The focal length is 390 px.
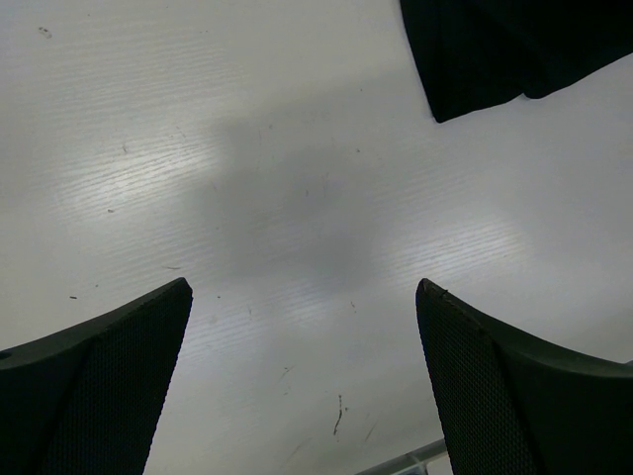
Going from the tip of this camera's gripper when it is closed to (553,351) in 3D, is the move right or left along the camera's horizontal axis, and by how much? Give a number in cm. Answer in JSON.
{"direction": "right", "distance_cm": 5.6}

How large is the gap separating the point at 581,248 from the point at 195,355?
0.36 meters

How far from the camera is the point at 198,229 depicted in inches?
11.22

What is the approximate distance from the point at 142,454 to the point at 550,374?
0.11 m

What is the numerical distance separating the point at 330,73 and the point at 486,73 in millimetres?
122

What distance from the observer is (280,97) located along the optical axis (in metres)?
0.28

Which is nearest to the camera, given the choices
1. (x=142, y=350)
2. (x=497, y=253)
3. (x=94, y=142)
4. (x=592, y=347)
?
(x=142, y=350)

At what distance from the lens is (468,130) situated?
0.31 meters

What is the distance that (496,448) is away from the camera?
0.08 m

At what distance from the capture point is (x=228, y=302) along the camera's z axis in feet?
0.99

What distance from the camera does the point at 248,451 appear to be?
33.5cm

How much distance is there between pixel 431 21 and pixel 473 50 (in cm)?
3.9

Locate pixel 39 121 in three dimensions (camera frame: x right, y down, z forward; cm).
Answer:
(-18.0, -7.8, 24.9)

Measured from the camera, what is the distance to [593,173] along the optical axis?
34.8 cm

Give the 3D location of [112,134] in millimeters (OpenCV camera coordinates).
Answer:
(-138, -72, 260)

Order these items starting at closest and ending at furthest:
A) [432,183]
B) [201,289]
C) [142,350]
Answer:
[142,350] < [201,289] < [432,183]

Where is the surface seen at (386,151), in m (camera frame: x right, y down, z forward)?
(0.054, -0.069, 0.302)

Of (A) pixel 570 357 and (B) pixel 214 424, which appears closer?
(A) pixel 570 357

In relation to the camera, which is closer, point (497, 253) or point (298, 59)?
point (298, 59)

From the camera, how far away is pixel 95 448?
8.5 centimetres

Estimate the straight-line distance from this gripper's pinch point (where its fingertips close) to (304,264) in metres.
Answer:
0.16

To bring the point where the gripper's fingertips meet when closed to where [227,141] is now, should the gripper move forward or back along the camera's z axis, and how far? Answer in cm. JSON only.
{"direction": "forward", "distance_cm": 12.7}

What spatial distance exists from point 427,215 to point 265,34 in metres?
0.18

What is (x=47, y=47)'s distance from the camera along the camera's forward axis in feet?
0.79

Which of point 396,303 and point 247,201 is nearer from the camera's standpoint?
point 247,201

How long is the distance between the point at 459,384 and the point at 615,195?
1.184ft

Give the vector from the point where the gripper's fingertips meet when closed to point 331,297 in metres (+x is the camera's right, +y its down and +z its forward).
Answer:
(0.019, 0.029, 0.170)
